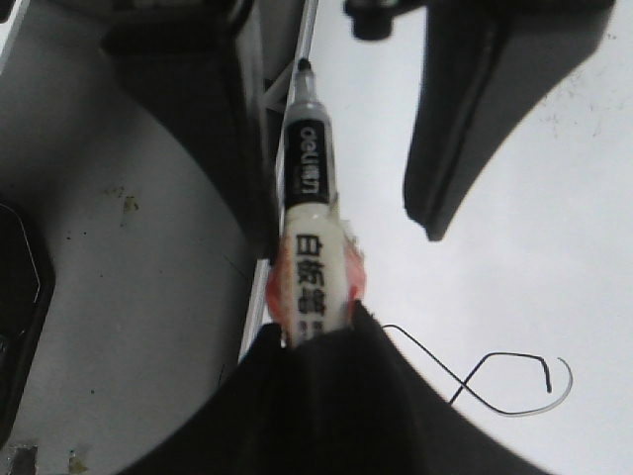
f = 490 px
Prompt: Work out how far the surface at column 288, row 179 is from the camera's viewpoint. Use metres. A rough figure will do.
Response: 0.13 m

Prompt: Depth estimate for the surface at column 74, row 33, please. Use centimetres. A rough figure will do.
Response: 111 cm

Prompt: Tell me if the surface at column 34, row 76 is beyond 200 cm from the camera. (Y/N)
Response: N

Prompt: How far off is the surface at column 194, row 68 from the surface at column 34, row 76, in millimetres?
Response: 1156 mm

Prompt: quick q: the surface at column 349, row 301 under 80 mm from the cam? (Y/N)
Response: N

